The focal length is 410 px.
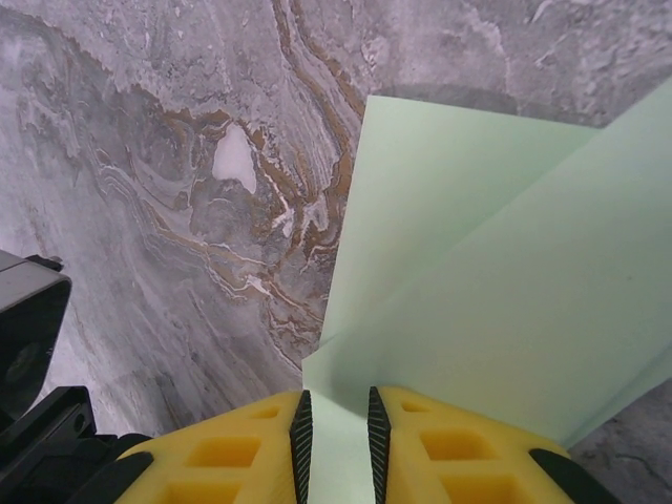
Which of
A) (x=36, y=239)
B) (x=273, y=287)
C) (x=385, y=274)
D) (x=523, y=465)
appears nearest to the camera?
(x=523, y=465)

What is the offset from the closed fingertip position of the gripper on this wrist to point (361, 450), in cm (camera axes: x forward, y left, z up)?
(0.7, -0.5, -1.4)

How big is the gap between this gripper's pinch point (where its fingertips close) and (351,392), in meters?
0.007

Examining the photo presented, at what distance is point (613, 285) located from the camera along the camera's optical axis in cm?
6.2

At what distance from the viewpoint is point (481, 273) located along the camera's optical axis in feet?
0.245

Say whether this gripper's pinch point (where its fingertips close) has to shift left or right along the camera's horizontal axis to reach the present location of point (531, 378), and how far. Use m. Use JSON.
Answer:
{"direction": "right", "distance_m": 0.033}

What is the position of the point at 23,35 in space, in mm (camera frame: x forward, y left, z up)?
(228, 176, 122)

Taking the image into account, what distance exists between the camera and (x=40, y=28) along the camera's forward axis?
0.210 meters

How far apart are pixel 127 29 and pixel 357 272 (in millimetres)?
133

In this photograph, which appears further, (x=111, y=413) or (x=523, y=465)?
(x=111, y=413)

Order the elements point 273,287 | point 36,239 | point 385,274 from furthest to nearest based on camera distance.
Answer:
point 36,239 → point 273,287 → point 385,274

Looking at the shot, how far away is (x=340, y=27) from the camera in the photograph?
0.295 ft

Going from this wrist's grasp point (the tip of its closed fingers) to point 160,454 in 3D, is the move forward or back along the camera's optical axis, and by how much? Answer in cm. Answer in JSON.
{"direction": "back", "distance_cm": 3.0}

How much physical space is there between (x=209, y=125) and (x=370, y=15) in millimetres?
63

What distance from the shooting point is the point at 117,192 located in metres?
0.175

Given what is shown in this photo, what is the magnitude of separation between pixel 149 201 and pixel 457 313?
12.7cm

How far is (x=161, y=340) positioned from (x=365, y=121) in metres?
0.126

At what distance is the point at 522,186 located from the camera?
0.224 ft

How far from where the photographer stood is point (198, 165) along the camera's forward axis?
132 mm

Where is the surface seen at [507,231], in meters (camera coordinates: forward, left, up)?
(0.071, -0.029, 0.004)

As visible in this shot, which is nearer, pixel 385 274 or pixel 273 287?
pixel 385 274

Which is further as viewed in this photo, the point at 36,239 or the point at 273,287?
the point at 36,239

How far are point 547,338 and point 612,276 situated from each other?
0.047ft

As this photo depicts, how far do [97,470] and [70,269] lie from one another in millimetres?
148

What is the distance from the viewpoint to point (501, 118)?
7.0 centimetres

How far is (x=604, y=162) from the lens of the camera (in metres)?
0.061

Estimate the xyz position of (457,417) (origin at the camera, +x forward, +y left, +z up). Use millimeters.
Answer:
(74, -22, -30)
